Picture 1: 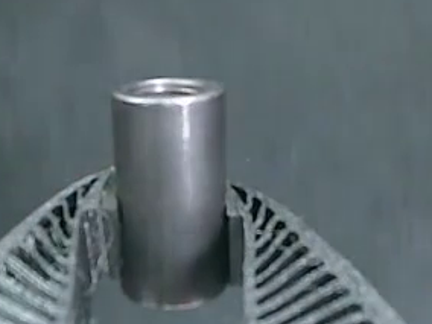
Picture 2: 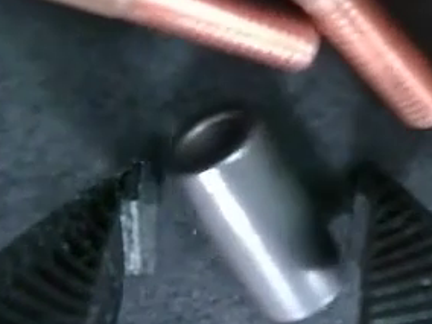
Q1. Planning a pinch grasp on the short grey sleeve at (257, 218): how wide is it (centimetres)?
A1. 2.0 centimeters

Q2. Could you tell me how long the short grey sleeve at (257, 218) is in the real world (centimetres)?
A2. 4.3 centimeters

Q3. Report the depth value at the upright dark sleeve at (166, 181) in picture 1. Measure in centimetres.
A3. 11.5 centimeters

